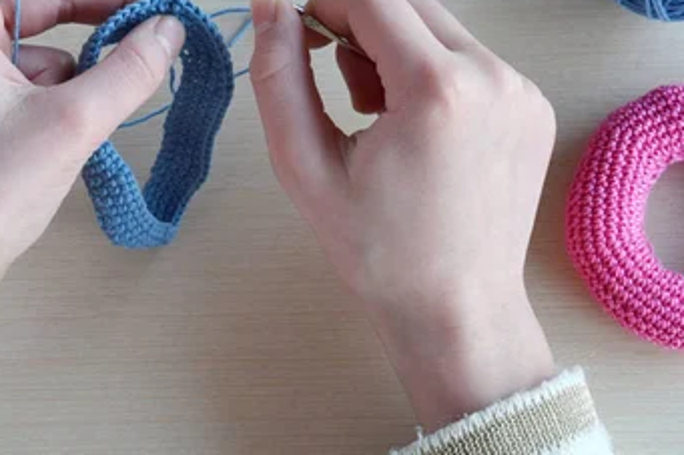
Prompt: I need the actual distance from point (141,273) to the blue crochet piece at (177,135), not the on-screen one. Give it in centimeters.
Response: 5 centimetres

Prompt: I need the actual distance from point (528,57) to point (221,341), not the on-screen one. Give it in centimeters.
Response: 15 centimetres

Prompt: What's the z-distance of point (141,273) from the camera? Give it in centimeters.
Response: 57 centimetres

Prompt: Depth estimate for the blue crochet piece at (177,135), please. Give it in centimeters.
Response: 57 centimetres

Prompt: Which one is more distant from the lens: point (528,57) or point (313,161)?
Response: Point (528,57)

